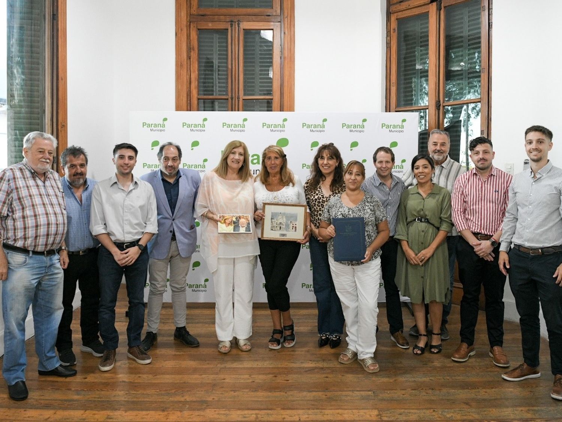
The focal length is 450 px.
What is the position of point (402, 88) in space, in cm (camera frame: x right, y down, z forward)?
(142, -143, 523)

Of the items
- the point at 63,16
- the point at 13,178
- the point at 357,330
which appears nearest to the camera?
the point at 13,178

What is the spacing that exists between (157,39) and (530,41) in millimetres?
4057

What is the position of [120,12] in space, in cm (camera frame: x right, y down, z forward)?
(-195, -240, 541)

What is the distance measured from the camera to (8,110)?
145 inches

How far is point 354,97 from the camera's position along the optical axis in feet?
17.8

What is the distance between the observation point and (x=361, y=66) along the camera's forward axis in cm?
539

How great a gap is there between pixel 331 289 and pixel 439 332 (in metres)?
0.86

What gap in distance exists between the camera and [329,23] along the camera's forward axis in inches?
213

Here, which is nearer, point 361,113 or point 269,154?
point 269,154

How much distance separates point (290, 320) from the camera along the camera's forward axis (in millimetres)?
3539

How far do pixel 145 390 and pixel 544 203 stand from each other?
2.65 metres

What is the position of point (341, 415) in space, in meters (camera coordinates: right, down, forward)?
(0.33, 1.11, 2.43)

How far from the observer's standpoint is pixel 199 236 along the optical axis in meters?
4.50

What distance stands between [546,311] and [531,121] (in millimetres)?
2084

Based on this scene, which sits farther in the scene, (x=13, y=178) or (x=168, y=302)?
(x=168, y=302)

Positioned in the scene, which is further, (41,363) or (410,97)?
(410,97)

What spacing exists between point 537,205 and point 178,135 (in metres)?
3.16

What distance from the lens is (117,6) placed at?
17.7 ft

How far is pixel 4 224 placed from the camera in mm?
2572

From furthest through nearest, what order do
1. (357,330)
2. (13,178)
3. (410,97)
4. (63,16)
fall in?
(410,97) → (63,16) → (357,330) → (13,178)

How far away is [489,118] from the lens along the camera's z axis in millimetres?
4469

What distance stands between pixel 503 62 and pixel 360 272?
272 centimetres
